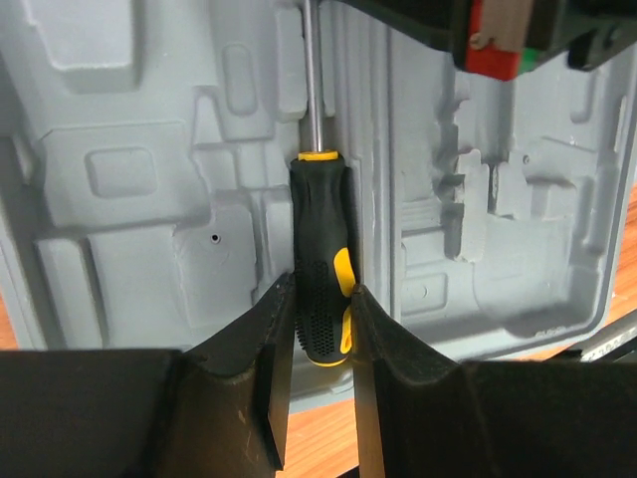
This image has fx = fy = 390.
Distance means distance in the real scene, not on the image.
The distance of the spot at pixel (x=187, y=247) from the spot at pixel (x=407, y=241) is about 0.09 m.
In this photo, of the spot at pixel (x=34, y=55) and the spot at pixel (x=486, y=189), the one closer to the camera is the spot at pixel (x=34, y=55).
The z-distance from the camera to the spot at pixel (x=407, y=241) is 0.16 m.
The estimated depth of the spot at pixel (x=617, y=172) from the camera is 0.18 m.
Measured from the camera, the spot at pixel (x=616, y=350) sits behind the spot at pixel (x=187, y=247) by 0.11 m.
